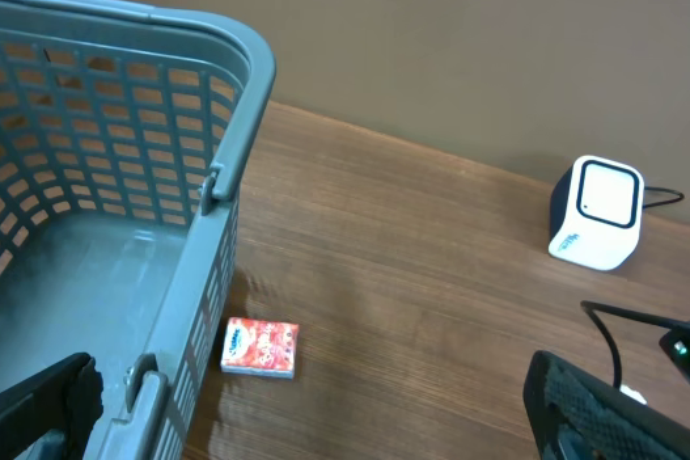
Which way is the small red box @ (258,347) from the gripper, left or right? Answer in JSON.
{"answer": "left"}
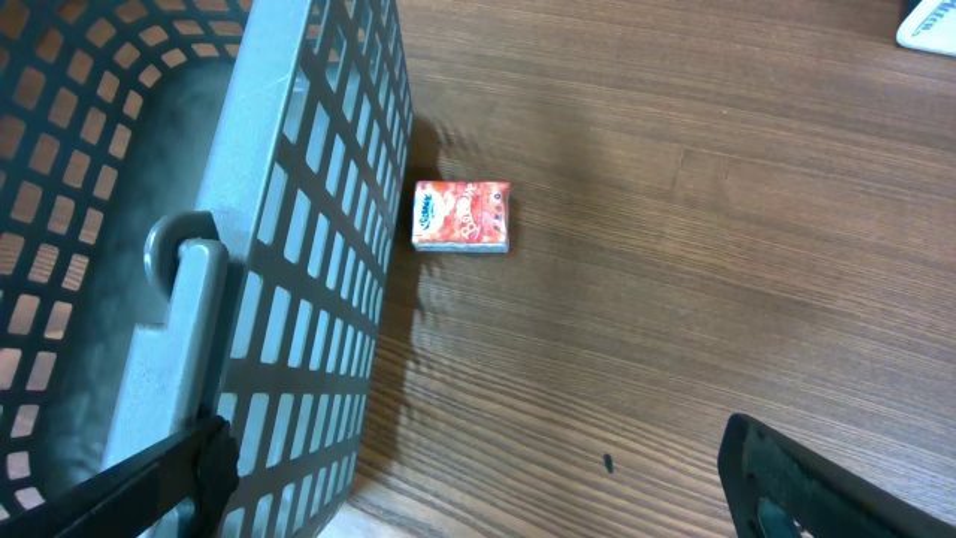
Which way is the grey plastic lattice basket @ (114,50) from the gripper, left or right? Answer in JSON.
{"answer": "left"}
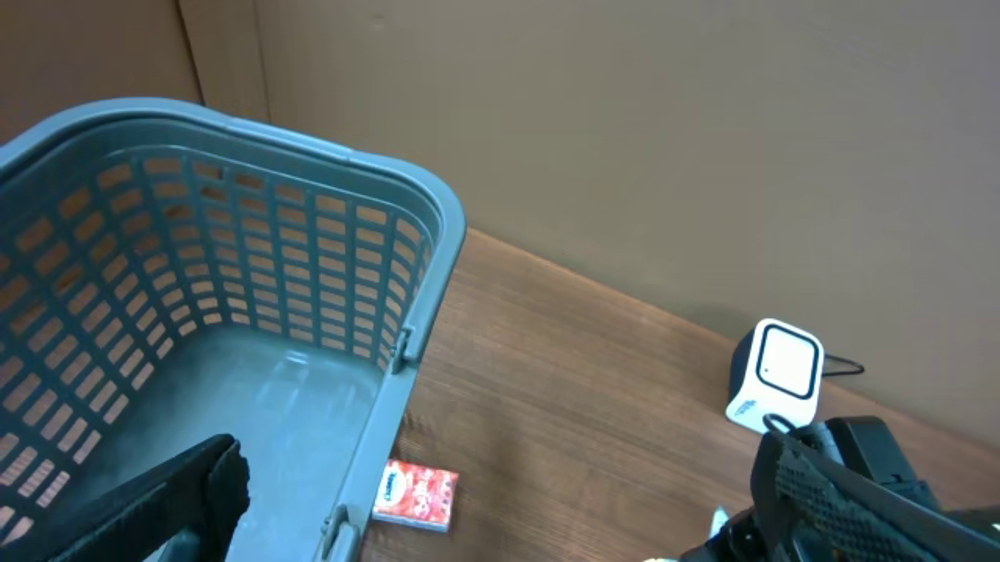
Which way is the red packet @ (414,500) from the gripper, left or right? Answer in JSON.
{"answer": "left"}
